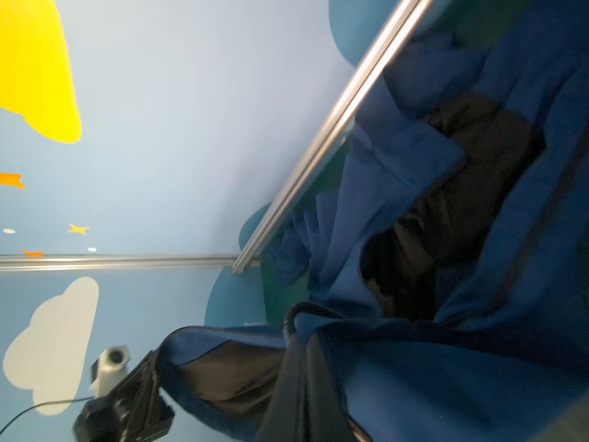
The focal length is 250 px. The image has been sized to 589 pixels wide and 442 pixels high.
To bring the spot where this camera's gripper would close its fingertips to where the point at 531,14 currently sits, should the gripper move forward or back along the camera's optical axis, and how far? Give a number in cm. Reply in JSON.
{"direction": "forward", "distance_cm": 13.8}

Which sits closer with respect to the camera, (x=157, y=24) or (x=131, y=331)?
(x=157, y=24)

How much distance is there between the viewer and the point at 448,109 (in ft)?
0.957

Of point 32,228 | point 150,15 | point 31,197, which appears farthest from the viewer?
point 32,228

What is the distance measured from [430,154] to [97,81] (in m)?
0.467

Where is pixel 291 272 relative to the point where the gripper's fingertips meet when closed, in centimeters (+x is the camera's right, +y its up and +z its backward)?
(-0.8, -8.5, -60.1)

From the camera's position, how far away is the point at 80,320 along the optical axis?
28.85 inches

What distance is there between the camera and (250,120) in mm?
470

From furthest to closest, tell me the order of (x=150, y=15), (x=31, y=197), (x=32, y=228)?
(x=32, y=228)
(x=31, y=197)
(x=150, y=15)

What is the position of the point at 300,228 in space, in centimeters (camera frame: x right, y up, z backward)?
(1.6, -1.5, -58.6)

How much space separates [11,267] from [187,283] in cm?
45.5

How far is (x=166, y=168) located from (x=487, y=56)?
22.25 inches

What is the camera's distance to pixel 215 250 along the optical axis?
92.2cm

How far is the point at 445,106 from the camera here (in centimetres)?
29.7

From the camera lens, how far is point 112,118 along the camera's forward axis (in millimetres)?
409

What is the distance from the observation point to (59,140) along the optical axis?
42.4cm

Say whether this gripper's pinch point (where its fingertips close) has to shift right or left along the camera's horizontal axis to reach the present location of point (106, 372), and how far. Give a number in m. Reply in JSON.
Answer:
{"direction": "left", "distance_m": 0.276}

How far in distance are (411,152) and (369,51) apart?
0.172 m

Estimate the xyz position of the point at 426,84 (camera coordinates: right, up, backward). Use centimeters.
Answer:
(17.4, 16.8, -31.4)

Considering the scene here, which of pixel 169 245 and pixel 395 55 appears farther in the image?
pixel 169 245

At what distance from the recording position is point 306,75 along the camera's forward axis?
1.342 feet

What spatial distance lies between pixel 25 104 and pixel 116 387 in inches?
15.94

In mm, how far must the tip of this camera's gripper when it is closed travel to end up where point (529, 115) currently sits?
299

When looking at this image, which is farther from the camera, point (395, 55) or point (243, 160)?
point (243, 160)

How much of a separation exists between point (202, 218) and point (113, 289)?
368mm

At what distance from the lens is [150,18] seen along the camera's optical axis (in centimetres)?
29.5

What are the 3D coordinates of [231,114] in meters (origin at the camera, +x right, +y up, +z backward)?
(-0.116, 0.184, -0.448)
